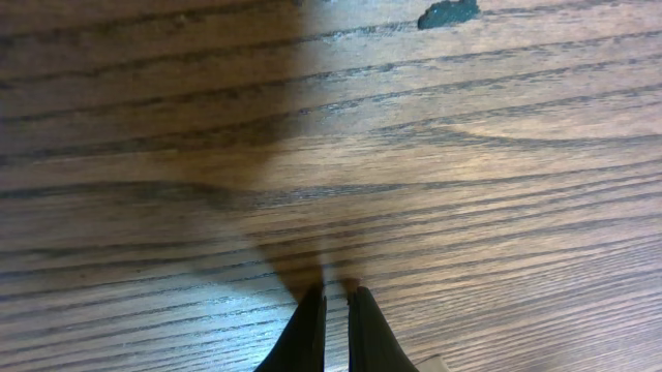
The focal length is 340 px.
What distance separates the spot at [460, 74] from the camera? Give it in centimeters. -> approximately 7.4 cm
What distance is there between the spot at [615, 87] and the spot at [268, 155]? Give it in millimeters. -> approximately 92 mm
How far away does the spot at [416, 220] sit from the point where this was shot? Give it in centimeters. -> approximately 9.2 cm
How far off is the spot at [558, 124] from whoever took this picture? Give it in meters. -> approximately 0.089 m
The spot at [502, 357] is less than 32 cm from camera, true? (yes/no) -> yes
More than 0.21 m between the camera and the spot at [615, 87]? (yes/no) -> no
